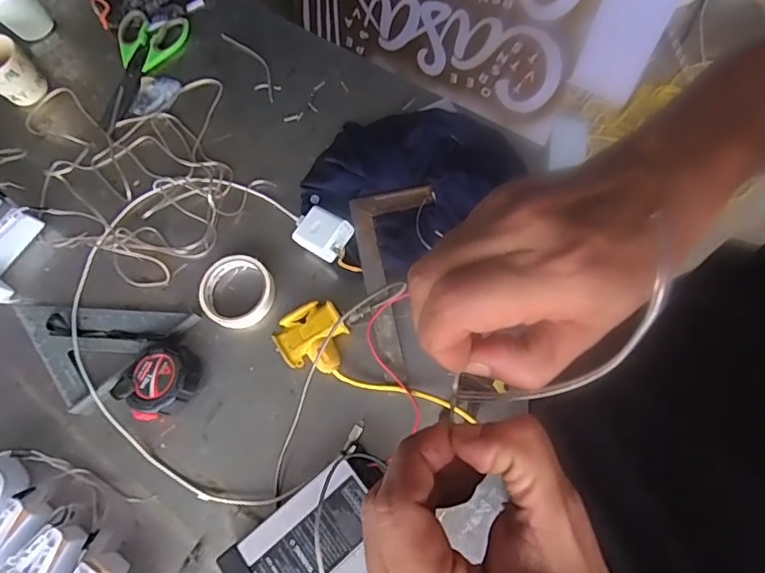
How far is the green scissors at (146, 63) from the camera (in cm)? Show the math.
Opposite edges: (133, 10), (112, 131)
Physical size across the line of sight ≈ 19.4 cm
Apparent size = √((133 - 112)² + (131 - 10)²) = 123 px
Focal length ≈ 530 px
Depth = focal length × physical size / apparent size = 530 × 19.4 / 123 = 83.6 cm
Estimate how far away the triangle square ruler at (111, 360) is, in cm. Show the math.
Opposite edges: (13, 309), (198, 318)
Physical size across the line of sight ≈ 23.0 cm
Apparent size = √((198 - 13)² + (318 - 309)²) = 185 px
Depth = focal length × physical size / apparent size = 530 × 23.0 / 185 = 65.9 cm
